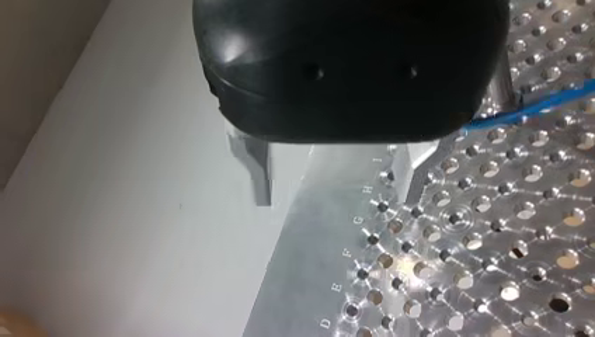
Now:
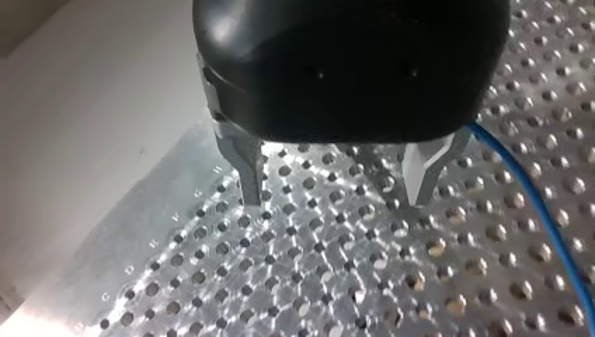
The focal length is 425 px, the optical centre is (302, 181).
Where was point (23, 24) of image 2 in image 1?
[21, 126]
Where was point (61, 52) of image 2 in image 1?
[66, 140]
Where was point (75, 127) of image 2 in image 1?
[106, 205]
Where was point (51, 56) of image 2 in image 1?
[59, 147]
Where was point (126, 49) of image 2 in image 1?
[129, 116]
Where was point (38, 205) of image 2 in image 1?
[99, 292]
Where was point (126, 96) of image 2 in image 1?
[145, 159]
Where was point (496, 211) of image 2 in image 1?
out of view
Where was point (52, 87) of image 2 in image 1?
[71, 176]
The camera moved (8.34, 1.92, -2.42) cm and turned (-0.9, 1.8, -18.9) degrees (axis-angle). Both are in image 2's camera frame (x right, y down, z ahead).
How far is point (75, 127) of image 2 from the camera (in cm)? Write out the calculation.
In image 1: (106, 205)
Lens distortion: small
With the camera's turn undone = (106, 205) rotated by (0.9, -1.8, 18.9) degrees = (94, 131)
Shift in x = 94 - 75 = 19 px
Pixels from centre = 94 - 302 = -208 px
Depth = (focal length * move right - pixels from centre * move ahead) / shift = (425 * 8.34 - (-208) * (-2.42)) / 19 = (3544.5 - 503.36) / 19 = 3041.14 / 19 = 160.1 cm
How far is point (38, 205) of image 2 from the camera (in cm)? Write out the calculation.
In image 1: (99, 292)
Lens distortion: small
With the camera's turn undone = (99, 292) rotated by (0.9, -1.8, 18.9) degrees = (59, 212)
Shift in x = 59 - 38 = 21 px
Pixels from centre = 59 - 302 = -243 px
Depth = (focal length * move right - pixels from centre * move ahead) / shift = (425 * 8.34 - (-243) * (-2.42)) / 21 = (3544.5 - 588.06) / 21 = 2956.44 / 21 = 140.8 cm
